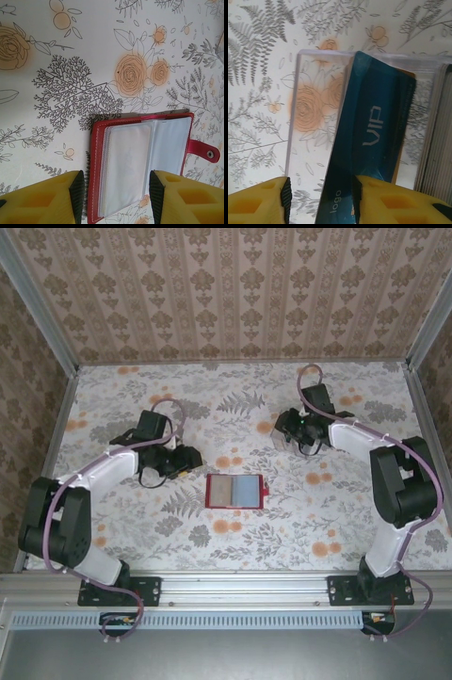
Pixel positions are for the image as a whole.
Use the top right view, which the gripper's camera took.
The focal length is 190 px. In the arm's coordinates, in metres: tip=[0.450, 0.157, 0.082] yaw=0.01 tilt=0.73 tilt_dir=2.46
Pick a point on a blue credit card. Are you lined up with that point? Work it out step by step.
Blue credit card: pixel (374, 128)
Where the gripper would land, going straight down: (367, 157)
Offset right in the picture ~ 0.021 m
Offset up in the picture ~ 0.028 m
Picture right, in the arm's axes = (cos(yaw), sin(yaw)) = (cos(0.01), sin(0.01)) = (1.000, 0.010)
Picture up, in the arm's axes = (-sin(yaw), cos(yaw)) = (-0.010, 1.000)
Move = offset right * picture right + offset up * picture up = 0.021 * (1.000, 0.010) + 0.028 * (-0.010, 1.000) = (0.021, 0.028) m
New position = tip + move = (0.450, 0.157) + (0.021, 0.028) = (0.471, 0.185) m
Length of the move = sqrt(0.021**2 + 0.028**2) = 0.035 m
Lined up (within 0.02 m)? 0.035 >= 0.02, so no
